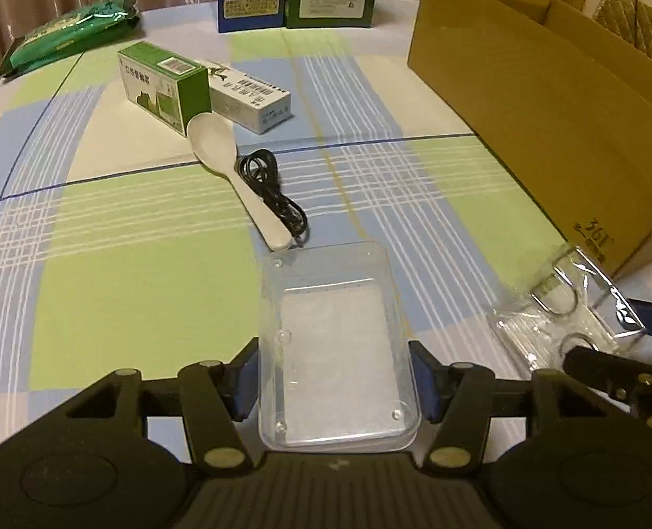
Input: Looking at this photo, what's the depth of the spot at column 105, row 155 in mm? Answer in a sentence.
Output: The spot at column 105, row 155 has a depth from the camera of 279 millimetres.
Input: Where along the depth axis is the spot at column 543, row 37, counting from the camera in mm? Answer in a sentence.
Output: Along the camera's viewing axis, the spot at column 543, row 37 is 217 millimetres out.
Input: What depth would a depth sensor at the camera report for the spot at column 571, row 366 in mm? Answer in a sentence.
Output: Measured from the camera, the spot at column 571, row 366 is 151 millimetres away.
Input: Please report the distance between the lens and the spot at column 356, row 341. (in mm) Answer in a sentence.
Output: The depth of the spot at column 356, row 341 is 137 millimetres.
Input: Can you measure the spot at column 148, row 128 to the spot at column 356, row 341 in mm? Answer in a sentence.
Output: Between the spot at column 148, row 128 and the spot at column 356, row 341, the distance is 280 millimetres.
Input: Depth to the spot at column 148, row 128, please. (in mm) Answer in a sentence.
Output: The spot at column 148, row 128 is at a depth of 304 millimetres.
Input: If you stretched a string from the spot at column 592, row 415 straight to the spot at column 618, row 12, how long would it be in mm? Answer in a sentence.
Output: The spot at column 592, row 415 and the spot at column 618, row 12 are 996 millimetres apart.
